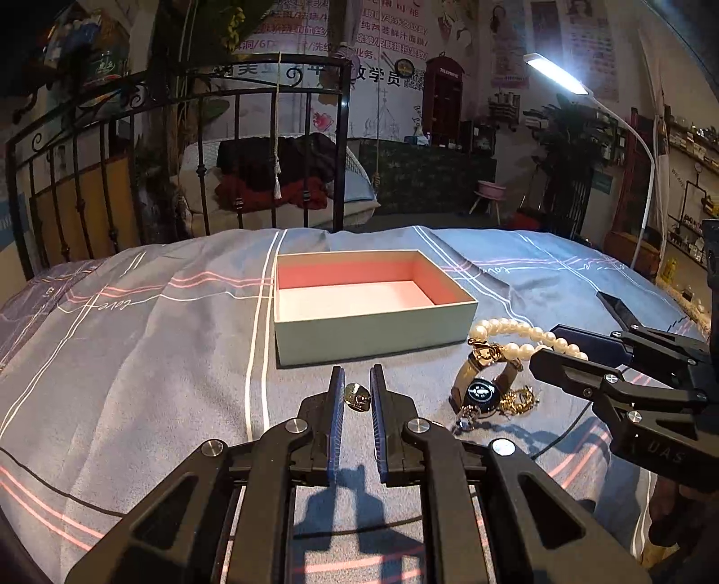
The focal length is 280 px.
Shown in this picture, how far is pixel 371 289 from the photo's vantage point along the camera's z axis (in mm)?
374

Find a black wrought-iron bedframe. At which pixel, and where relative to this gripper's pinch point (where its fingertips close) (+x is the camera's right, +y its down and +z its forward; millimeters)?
(200, 171), offset (-473, -425, 526)

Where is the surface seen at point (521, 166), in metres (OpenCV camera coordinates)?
(1.904, -1.595, 2.534)

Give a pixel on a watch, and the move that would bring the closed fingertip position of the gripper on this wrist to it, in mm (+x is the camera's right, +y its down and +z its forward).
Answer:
[482, 391], offset (104, 40, 77)

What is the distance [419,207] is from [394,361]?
266.8 centimetres

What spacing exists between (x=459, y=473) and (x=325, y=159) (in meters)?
1.738

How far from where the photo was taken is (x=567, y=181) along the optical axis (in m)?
1.992

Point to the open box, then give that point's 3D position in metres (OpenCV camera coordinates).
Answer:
[375, 321], at (0.015, 0.016, 0.238)

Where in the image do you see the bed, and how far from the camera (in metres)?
(135, 360), 0.208 metres

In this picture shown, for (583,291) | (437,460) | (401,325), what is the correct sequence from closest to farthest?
(437,460), (401,325), (583,291)

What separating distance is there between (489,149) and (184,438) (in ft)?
12.371

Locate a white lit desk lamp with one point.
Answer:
[557, 74]

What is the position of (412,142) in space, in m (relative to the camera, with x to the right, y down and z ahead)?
(0.556, -1.665, 2.483)

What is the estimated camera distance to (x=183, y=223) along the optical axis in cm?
111.8

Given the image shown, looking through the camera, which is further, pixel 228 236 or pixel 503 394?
pixel 228 236

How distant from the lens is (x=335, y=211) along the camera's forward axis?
94.9 centimetres

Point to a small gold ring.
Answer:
(356,396)

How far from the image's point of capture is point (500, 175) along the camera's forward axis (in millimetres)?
2868

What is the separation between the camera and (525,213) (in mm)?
1892

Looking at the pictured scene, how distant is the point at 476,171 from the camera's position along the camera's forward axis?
2.758 meters

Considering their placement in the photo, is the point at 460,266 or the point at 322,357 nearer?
the point at 322,357

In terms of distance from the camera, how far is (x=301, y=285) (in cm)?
36.5

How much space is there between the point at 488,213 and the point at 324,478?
341.0 centimetres
